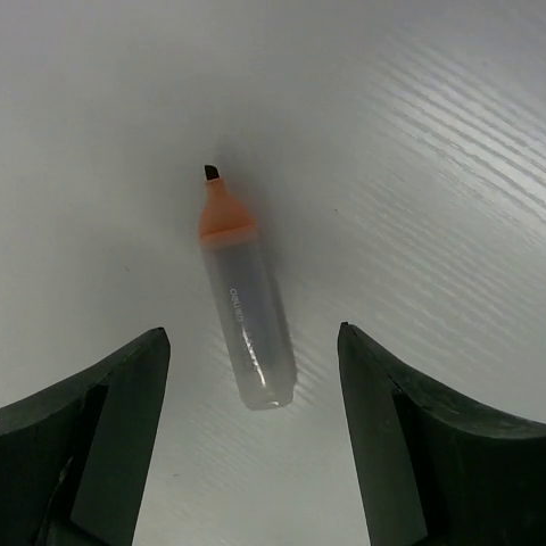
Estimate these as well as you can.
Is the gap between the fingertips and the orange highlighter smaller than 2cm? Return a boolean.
False

